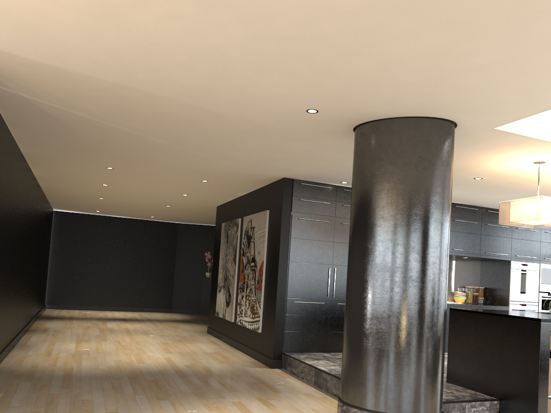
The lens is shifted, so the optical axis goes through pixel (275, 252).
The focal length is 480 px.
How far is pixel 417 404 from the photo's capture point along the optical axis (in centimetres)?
392

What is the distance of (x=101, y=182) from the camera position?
821cm

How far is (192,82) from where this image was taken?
143 inches

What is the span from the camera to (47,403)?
4384 mm

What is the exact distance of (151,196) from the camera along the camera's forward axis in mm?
9510

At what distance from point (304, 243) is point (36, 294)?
254 inches

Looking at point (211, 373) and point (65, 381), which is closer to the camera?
point (65, 381)

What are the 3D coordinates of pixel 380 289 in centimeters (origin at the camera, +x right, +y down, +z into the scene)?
(90, 32, 405)

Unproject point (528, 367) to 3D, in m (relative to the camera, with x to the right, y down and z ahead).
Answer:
(2.37, 1.08, 4.45)

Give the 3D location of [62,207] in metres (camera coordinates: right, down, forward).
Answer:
(-5.53, -1.16, 12.34)

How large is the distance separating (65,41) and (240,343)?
5.81 m

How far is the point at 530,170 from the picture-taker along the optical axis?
5.58 metres

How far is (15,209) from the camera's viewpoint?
20.3 feet

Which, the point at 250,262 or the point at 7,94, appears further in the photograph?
the point at 250,262

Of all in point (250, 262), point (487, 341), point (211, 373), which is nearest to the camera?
point (487, 341)

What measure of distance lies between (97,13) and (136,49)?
431 mm

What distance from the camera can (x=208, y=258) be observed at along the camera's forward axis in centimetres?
1433

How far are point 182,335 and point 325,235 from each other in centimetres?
409

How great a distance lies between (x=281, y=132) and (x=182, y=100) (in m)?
1.11

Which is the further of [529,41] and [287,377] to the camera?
[287,377]

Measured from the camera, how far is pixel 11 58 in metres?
3.41

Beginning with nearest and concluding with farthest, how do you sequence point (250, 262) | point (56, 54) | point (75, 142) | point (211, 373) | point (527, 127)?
1. point (56, 54)
2. point (527, 127)
3. point (75, 142)
4. point (211, 373)
5. point (250, 262)

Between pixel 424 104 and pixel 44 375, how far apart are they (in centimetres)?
490
